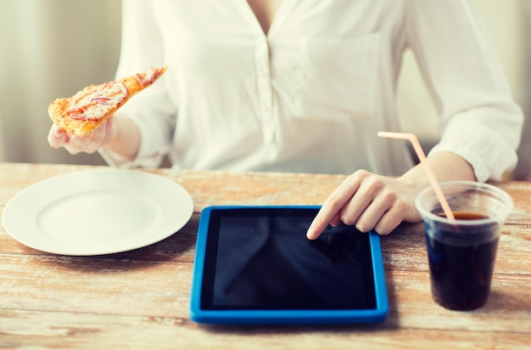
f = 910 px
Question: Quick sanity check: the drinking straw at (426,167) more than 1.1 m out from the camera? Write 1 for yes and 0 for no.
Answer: 0

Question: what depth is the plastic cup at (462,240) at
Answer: 0.837 m

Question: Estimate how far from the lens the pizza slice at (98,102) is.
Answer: 1.081 m

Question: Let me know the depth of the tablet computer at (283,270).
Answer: 0.926 m

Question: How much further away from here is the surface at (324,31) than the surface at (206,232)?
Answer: 0.245 m

